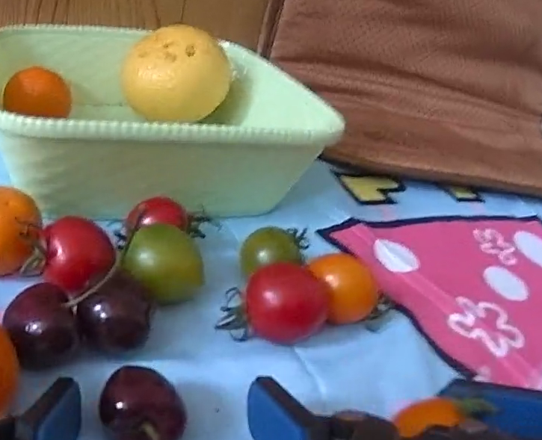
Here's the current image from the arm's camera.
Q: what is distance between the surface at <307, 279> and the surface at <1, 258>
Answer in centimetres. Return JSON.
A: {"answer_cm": 11.1}
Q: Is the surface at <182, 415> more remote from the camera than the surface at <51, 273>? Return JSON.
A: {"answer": false}
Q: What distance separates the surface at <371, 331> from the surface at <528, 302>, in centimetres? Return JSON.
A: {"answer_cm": 11.6}
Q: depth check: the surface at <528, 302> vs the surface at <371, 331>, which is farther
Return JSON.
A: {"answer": "surface at <528, 302>"}
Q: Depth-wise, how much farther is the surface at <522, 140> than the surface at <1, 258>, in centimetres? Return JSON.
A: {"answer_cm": 34.9}
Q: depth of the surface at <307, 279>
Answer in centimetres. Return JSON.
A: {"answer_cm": 20.3}
